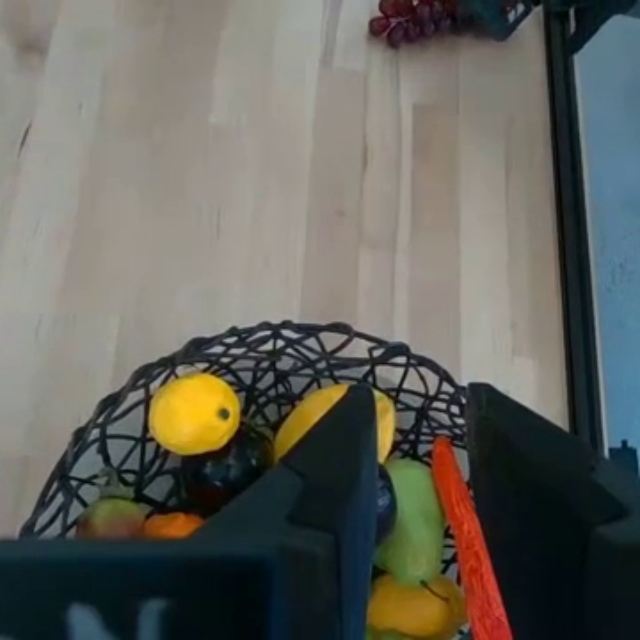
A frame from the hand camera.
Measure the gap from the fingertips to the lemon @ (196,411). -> Approximately 10.1 in.
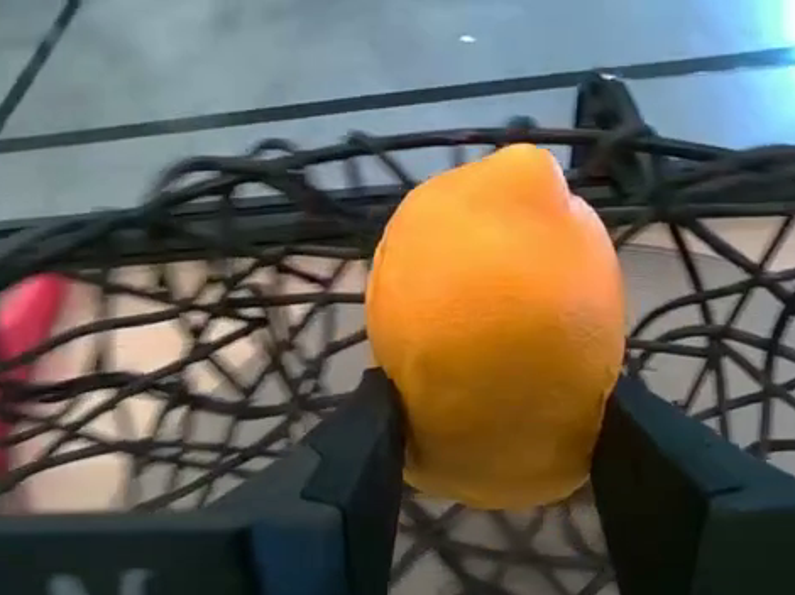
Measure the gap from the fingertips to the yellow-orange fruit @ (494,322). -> Approximately 1.2 in.
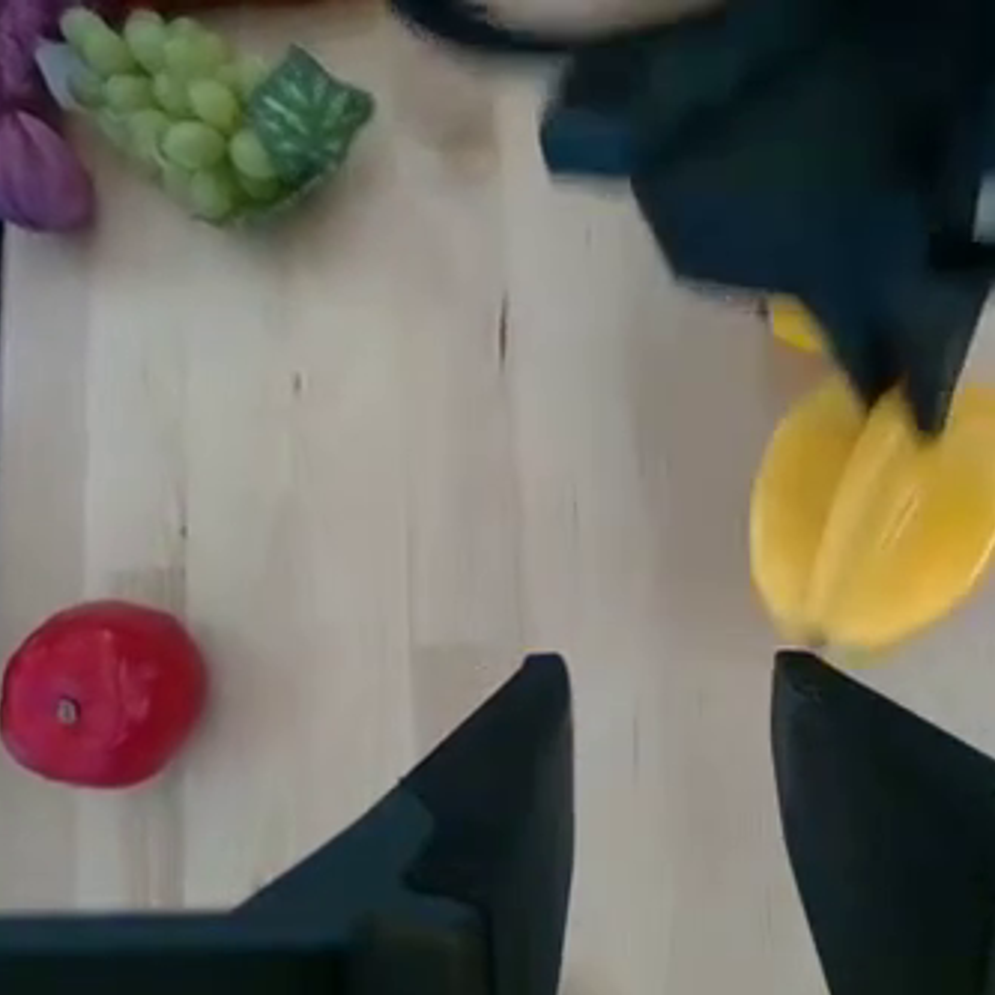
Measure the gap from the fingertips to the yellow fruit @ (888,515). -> Approximately 7.2 in.
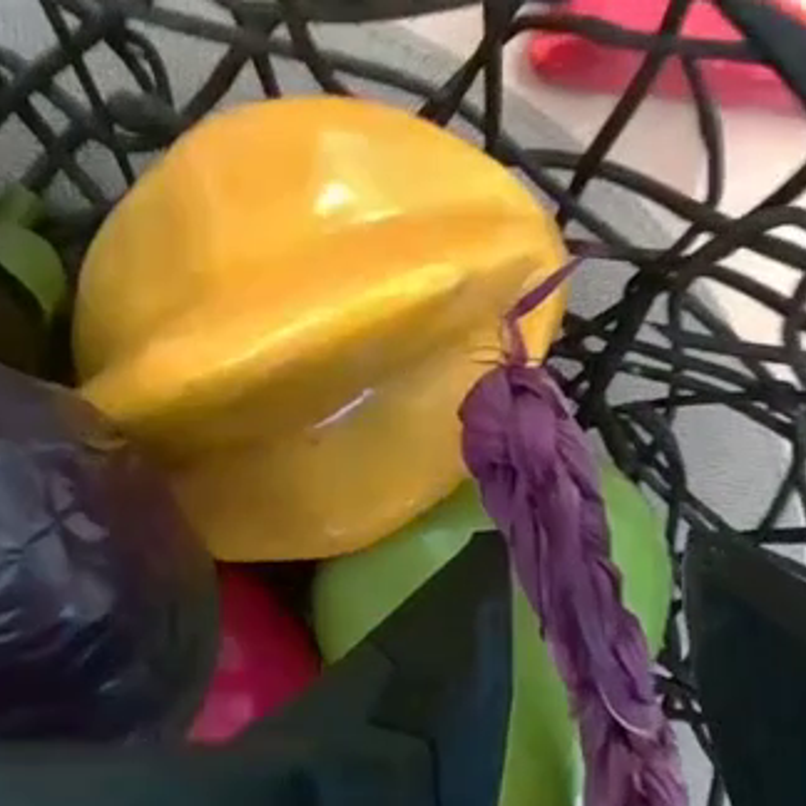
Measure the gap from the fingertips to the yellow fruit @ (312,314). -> Approximately 2.1 in.
